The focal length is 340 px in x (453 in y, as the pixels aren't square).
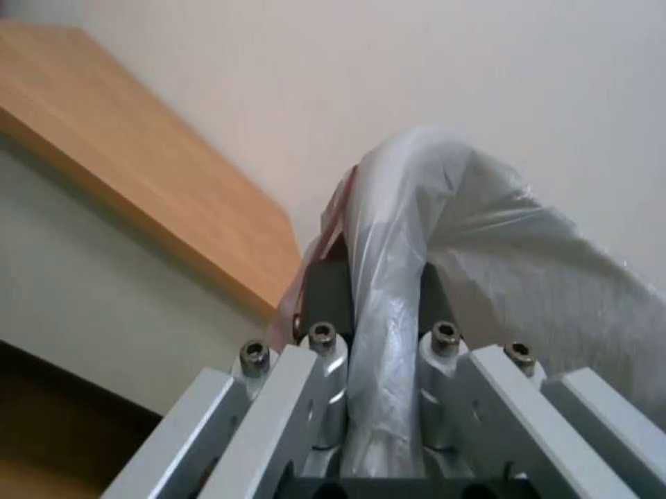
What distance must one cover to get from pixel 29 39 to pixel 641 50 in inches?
44.32

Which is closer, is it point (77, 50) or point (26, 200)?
point (26, 200)

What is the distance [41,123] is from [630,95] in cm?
110.4

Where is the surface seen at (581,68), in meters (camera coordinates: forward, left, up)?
(0.754, -0.560, 0.306)

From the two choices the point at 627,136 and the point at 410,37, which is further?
the point at 627,136

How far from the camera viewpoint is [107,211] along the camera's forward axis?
0.953 ft

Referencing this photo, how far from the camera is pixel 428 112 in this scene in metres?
0.699

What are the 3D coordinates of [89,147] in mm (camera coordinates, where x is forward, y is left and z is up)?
(291, 212, 66)

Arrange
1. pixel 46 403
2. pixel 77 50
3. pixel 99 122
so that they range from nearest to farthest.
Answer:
1. pixel 99 122
2. pixel 77 50
3. pixel 46 403

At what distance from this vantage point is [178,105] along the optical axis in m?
0.576

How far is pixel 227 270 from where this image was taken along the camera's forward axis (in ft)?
1.063

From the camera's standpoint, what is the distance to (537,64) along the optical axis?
0.727 metres

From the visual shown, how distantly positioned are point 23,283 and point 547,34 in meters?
0.914

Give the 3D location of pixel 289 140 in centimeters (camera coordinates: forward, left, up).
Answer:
(64.3, 8.3, 15.5)

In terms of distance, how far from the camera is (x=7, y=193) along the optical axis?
26.9cm

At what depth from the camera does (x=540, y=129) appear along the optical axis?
77.8cm

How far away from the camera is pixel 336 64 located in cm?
62.5

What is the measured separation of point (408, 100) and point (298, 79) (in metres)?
0.225

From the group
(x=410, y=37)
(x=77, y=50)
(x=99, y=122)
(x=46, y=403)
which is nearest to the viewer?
(x=99, y=122)

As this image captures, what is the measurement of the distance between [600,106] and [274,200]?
2.568 ft

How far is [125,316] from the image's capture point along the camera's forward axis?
324mm

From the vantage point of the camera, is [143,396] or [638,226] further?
[638,226]

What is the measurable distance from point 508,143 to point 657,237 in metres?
0.582
